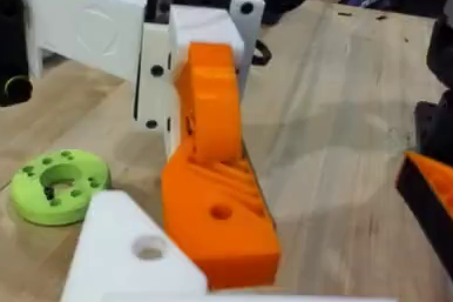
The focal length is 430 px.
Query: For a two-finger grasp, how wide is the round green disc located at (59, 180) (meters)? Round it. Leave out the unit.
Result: 0.09
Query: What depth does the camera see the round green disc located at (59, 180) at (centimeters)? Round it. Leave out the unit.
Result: 41
